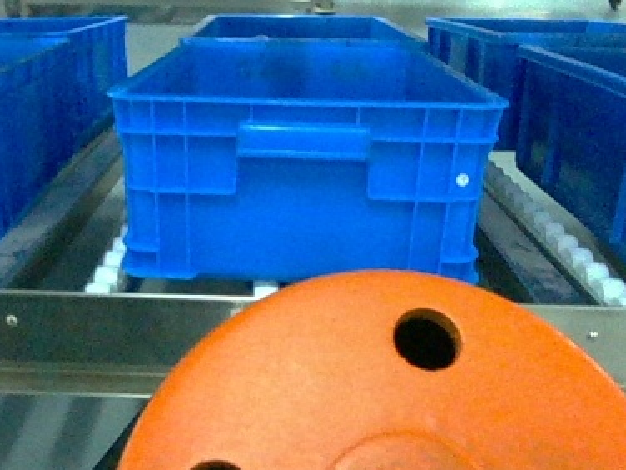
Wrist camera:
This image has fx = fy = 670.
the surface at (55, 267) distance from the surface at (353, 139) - 32.5 centimetres
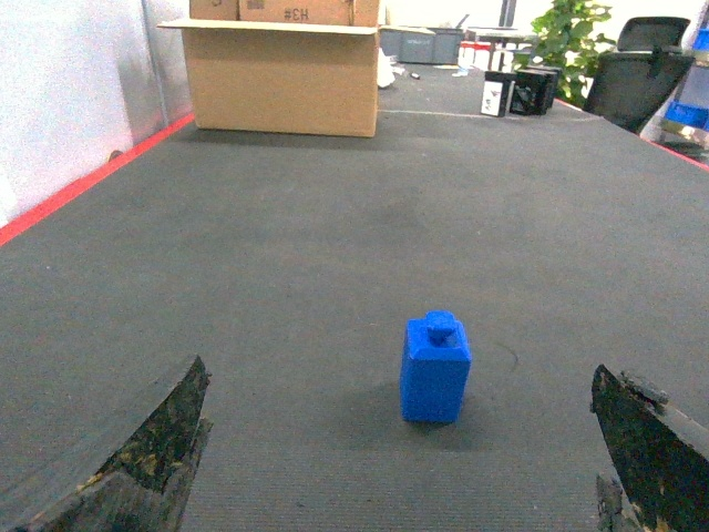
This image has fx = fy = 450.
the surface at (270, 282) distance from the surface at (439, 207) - 34.7 centimetres
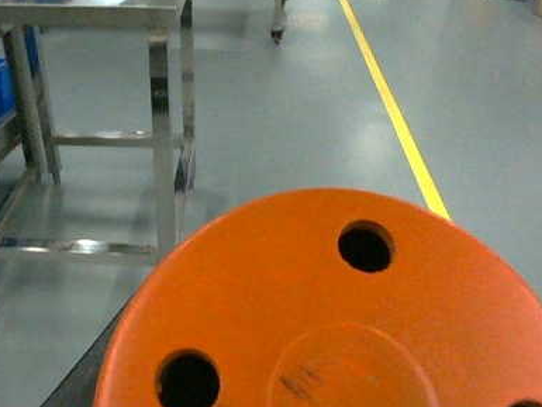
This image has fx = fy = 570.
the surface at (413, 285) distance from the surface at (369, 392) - 1.7 centimetres
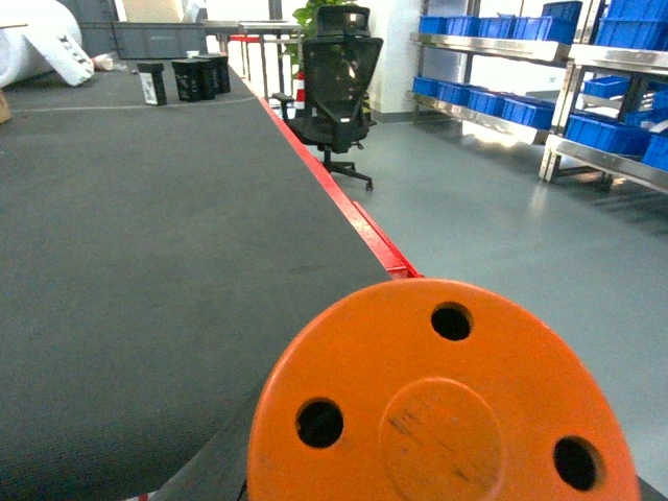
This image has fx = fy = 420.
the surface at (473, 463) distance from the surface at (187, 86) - 165.0 centimetres
